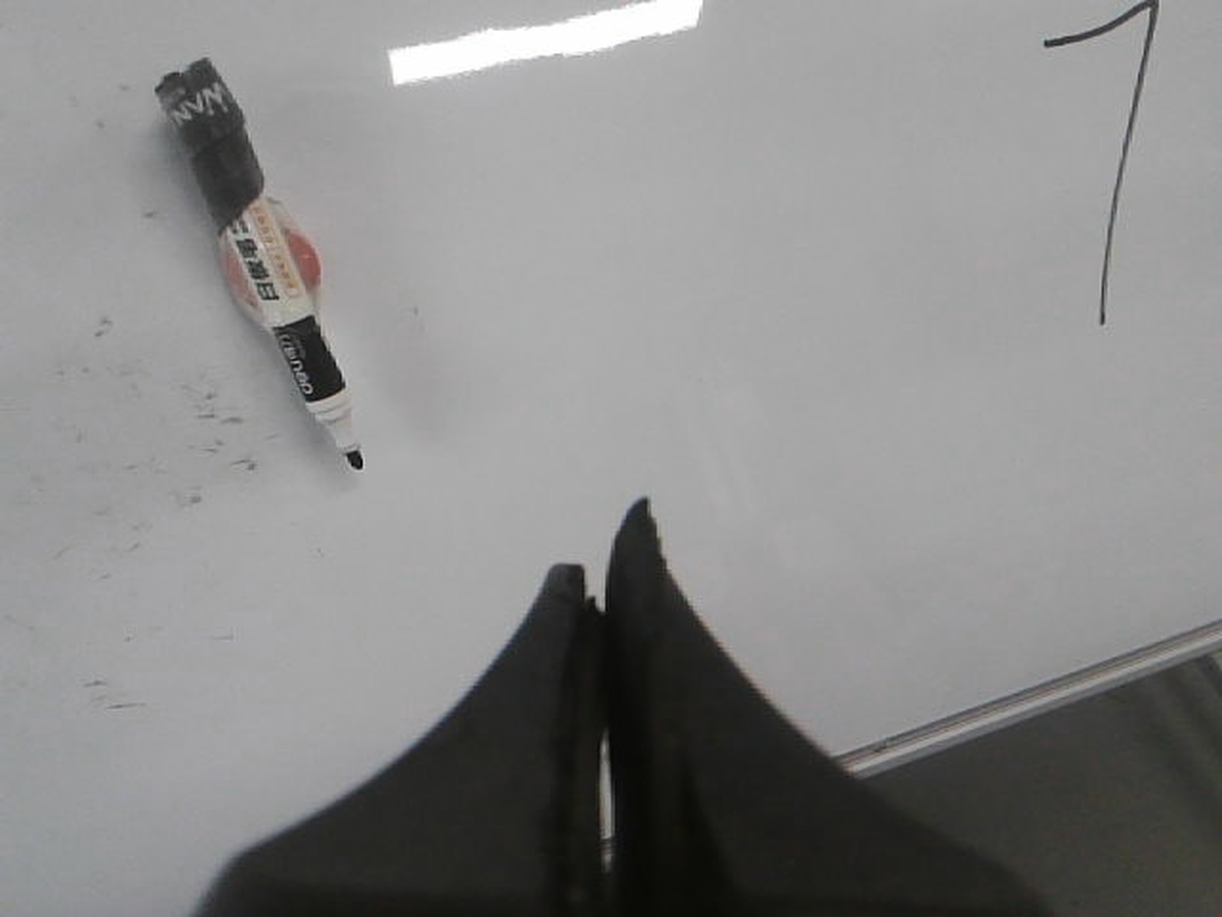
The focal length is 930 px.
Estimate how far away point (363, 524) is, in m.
0.359
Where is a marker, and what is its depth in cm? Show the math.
Location: (270, 262)
Opposite edges: (174, 73), (354, 434)
Apparent span = sqrt((354 - 174)**2 + (434 - 73)**2) = 403 px
Actual span ~ 12.4 cm
Distance = focal length * actual span / apparent span = 930 * 12.4 / 403 = 28.6 cm
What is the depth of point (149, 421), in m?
0.327
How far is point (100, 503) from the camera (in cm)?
33.1
